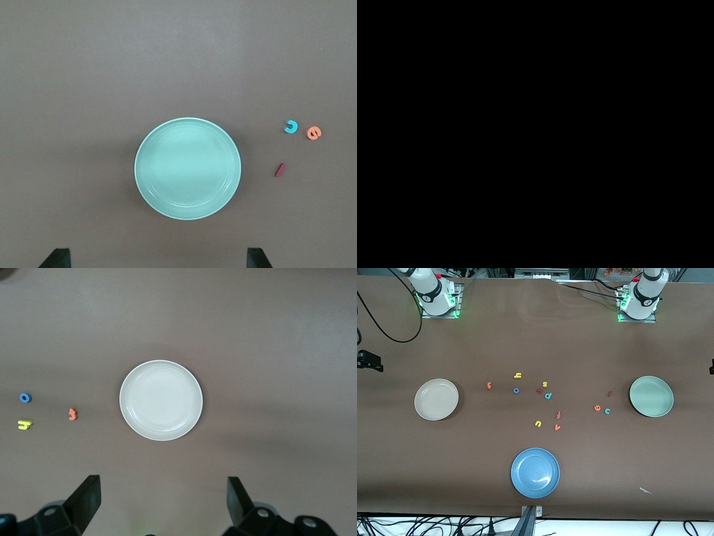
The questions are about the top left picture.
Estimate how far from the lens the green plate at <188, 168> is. 57 cm.
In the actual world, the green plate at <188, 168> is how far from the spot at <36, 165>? 29 cm.
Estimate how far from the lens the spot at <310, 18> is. 53 cm.
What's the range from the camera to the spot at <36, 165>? 57 cm.
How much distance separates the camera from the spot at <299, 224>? 60 cm.
